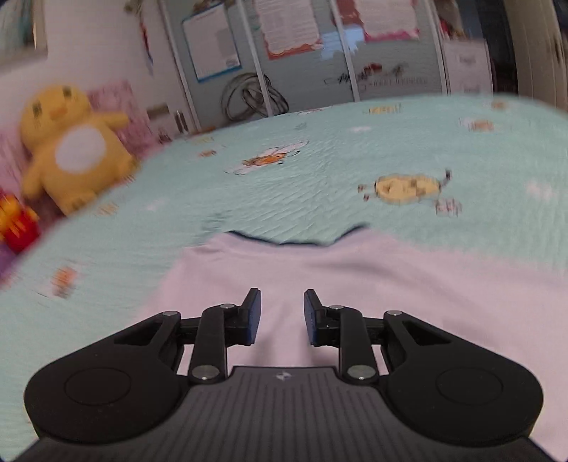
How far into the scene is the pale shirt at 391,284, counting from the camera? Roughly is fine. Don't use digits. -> Seven inches
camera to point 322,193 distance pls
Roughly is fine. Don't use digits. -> Fourteen inches
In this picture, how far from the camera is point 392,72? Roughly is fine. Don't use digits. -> Fifty-nine inches
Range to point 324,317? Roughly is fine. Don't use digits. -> Four inches
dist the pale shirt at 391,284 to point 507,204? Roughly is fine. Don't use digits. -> Eight inches
